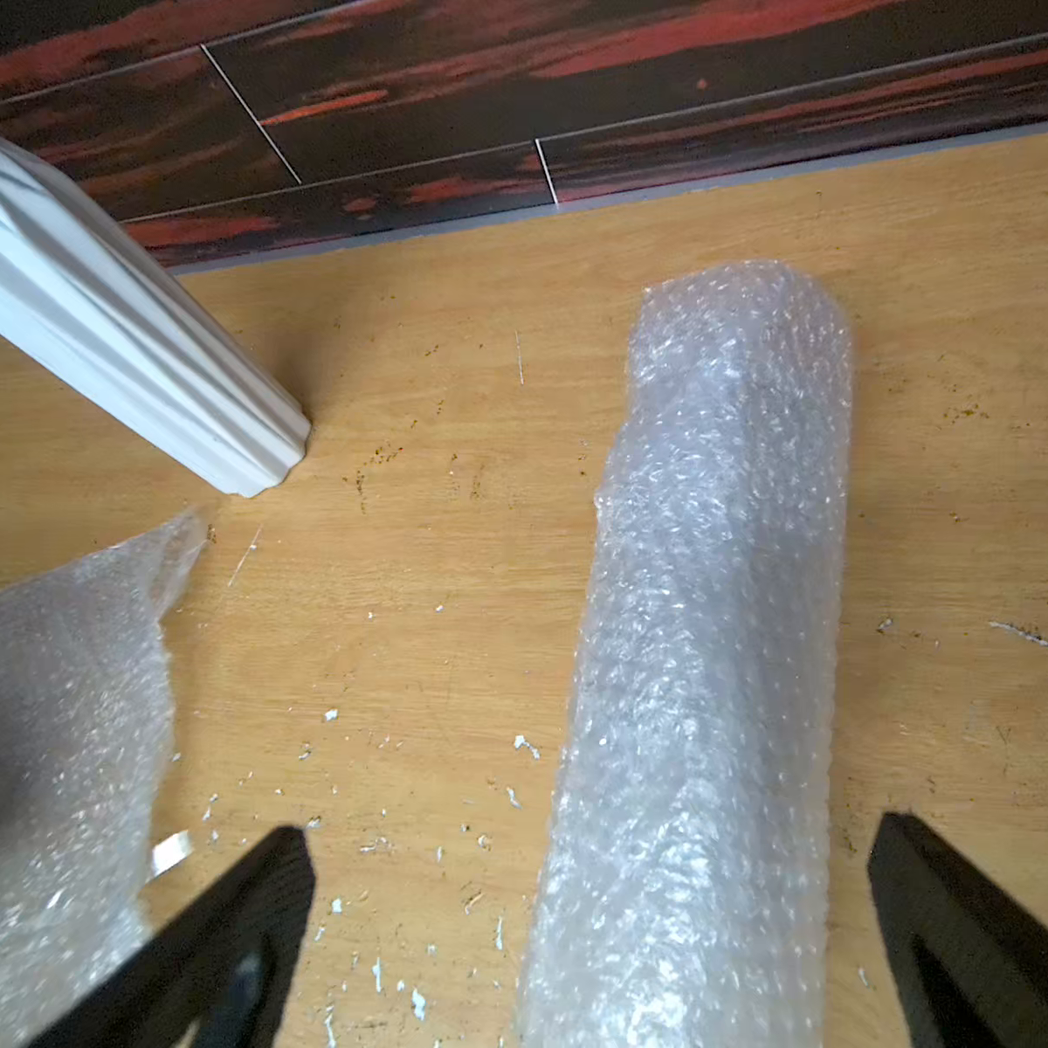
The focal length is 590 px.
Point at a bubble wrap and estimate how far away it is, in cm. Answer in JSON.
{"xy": [679, 936], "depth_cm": 17.6}
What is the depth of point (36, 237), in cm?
27.6
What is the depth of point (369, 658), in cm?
35.1
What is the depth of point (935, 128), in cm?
43.9
